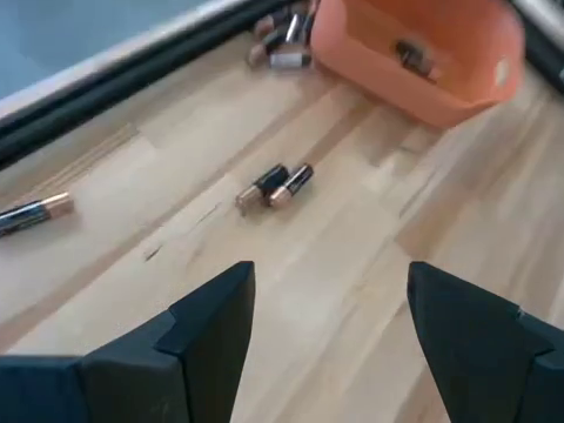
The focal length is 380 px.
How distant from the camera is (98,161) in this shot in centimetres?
28.0

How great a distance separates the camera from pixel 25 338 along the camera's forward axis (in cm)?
23.0

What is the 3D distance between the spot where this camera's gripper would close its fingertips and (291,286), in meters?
0.19

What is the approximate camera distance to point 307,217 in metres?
0.32

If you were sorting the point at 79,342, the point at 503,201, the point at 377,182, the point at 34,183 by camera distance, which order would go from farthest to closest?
the point at 503,201, the point at 377,182, the point at 34,183, the point at 79,342

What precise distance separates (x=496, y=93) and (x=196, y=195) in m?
0.31

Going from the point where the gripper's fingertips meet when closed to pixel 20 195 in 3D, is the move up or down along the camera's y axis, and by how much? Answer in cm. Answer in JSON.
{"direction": "up", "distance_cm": 3.0}

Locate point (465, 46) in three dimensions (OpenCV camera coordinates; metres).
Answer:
(0.213, -0.191, 0.428)

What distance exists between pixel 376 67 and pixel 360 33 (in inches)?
3.55

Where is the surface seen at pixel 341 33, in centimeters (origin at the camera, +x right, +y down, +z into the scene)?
(5.2, -15.5, 32.9)

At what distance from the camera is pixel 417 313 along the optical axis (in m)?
0.10

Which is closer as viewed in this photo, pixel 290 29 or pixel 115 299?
pixel 115 299

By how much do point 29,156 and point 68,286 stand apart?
95 mm

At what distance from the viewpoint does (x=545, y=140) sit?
458 mm

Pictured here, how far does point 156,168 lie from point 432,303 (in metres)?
0.25

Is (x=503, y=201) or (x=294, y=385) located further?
(x=503, y=201)

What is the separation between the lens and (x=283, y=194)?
0.31 m

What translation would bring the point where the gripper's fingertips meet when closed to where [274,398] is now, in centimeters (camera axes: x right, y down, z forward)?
(-2.1, 10.8, 14.9)

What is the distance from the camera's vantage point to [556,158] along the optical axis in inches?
17.78

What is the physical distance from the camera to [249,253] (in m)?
0.29

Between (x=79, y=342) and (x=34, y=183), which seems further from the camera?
(x=34, y=183)

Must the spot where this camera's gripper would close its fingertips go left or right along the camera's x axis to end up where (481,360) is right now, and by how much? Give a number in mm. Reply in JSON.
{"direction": "right", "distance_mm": 22}

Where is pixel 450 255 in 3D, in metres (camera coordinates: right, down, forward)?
(0.158, 0.041, 0.347)

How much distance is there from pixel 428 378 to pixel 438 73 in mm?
334

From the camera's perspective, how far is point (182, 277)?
269 millimetres

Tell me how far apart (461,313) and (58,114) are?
289 mm

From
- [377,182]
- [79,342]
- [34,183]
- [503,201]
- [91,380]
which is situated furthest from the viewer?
[503,201]
